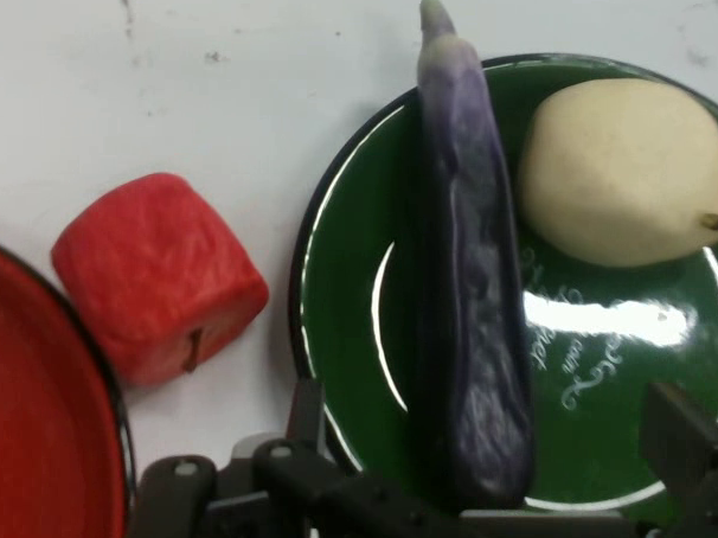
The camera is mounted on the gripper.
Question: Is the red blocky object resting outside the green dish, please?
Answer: Yes, it is resting on the white surface outside the green dish.

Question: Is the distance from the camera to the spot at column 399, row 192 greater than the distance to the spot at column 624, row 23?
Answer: No.

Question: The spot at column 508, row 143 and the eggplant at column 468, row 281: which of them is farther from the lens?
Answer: The spot at column 508, row 143.

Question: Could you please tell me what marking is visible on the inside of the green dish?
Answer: It has pale, curly script-style lettering on it.

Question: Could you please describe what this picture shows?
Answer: A dark gripper reaches over a white surface holding a green plate with a long purple eggplant and a pale, rounded pear-like item on it, next to a red blocky object and part of a red dish.

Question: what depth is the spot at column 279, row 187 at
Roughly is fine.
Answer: About 32 centimetres.

